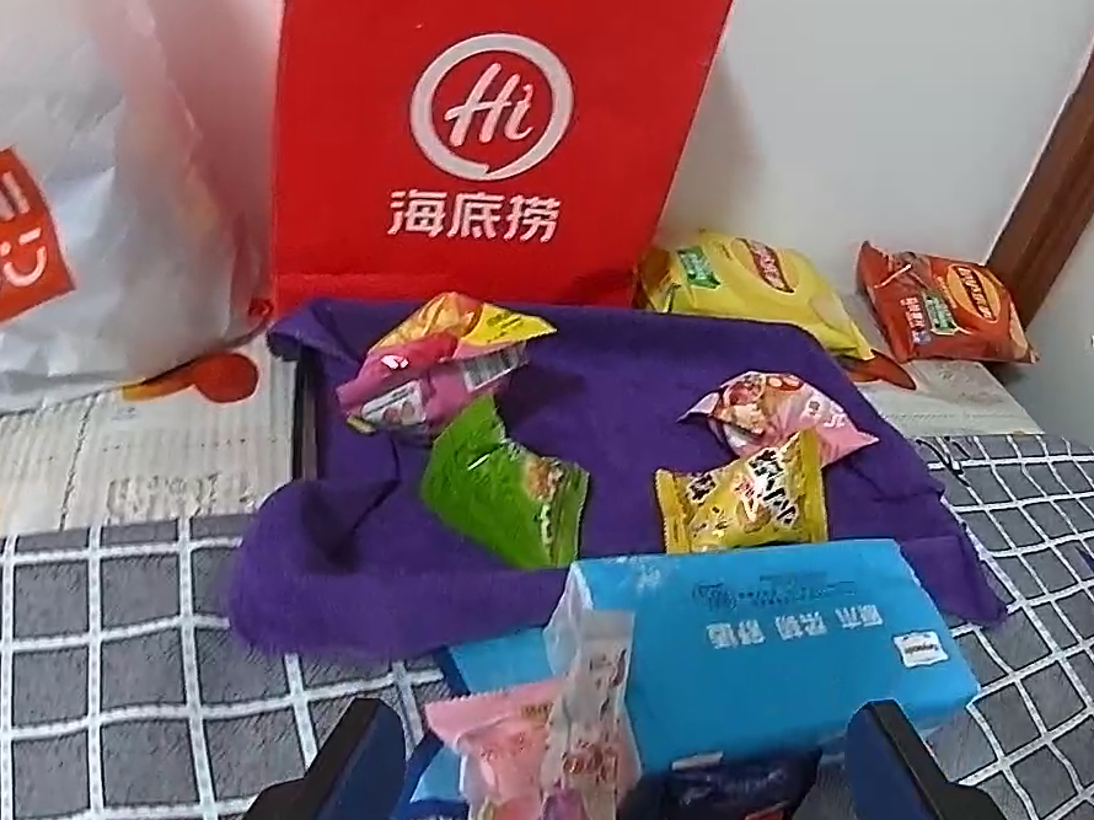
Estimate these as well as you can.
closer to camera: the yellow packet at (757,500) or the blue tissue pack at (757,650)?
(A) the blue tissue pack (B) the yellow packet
(A)
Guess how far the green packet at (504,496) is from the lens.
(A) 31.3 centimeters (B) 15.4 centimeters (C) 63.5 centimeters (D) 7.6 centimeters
(A)
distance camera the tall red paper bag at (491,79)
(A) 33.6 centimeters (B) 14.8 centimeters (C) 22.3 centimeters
(A)
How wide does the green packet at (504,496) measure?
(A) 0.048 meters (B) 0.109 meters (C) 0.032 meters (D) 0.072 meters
(A)
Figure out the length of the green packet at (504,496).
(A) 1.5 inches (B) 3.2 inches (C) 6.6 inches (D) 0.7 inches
(B)
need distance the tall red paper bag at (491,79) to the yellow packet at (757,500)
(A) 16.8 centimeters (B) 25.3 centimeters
(B)
